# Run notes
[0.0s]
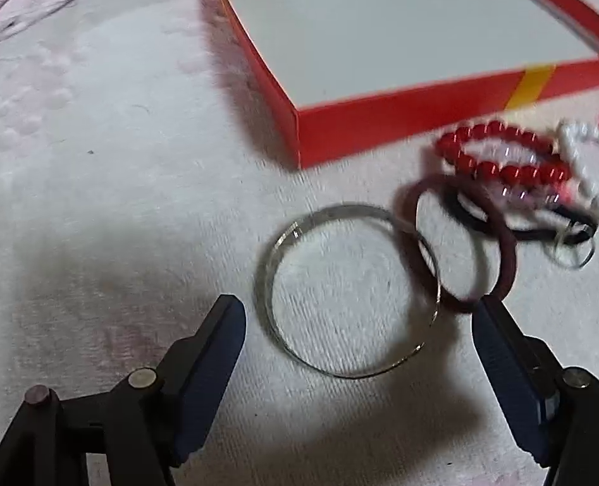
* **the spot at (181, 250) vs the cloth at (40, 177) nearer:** spot at (181, 250)
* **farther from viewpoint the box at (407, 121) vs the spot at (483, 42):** spot at (483, 42)
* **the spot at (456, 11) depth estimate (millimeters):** 220
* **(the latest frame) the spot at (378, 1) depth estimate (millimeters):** 226
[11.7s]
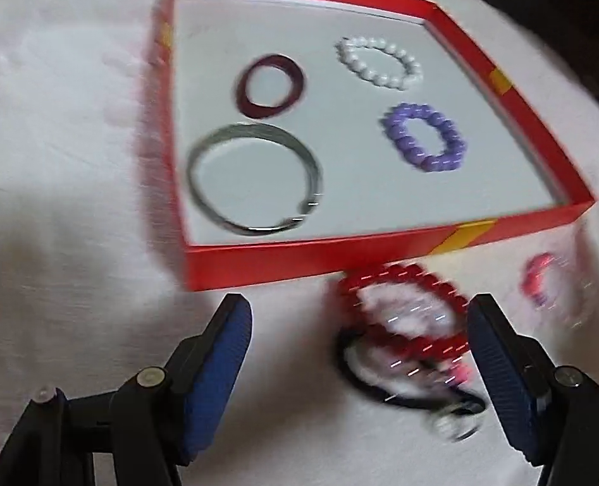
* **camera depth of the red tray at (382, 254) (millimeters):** 166
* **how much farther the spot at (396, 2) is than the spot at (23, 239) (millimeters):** 180
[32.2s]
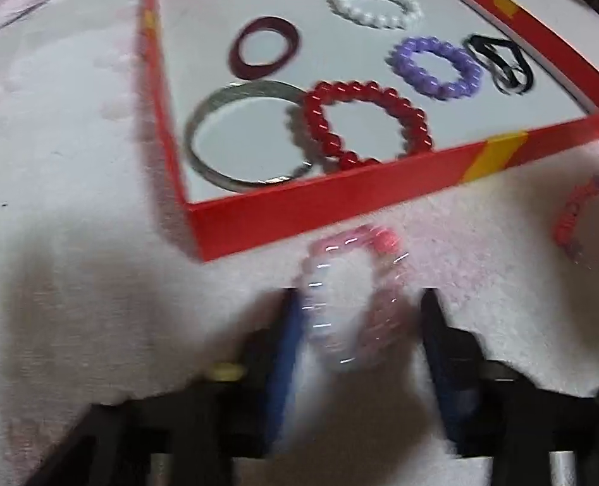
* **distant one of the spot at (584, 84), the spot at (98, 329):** spot at (584, 84)
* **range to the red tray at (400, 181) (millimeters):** 138
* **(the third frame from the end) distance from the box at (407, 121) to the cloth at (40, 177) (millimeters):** 193
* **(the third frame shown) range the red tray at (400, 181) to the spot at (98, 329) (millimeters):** 125
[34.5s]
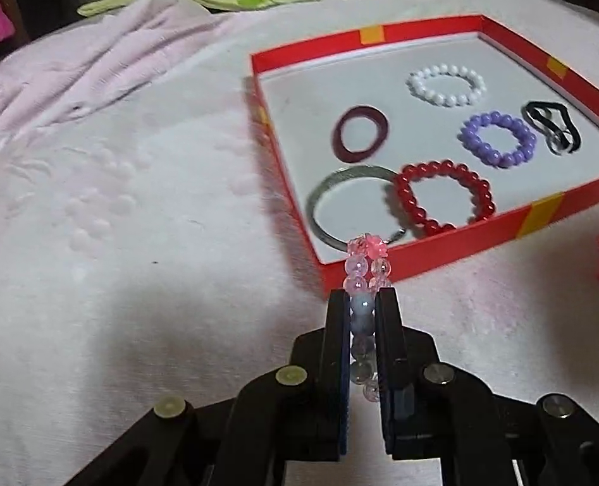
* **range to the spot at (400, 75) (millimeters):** 318
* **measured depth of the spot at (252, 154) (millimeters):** 292
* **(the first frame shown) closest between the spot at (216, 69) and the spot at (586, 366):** spot at (586, 366)
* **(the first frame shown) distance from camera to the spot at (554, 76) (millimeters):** 158
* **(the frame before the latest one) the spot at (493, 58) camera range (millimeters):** 204
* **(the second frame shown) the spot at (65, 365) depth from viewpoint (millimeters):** 124
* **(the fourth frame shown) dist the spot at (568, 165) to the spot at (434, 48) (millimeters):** 202
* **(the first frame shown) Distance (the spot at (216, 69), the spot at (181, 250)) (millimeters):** 120
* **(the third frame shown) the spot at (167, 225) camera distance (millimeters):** 151
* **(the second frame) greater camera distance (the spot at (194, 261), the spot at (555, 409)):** spot at (194, 261)
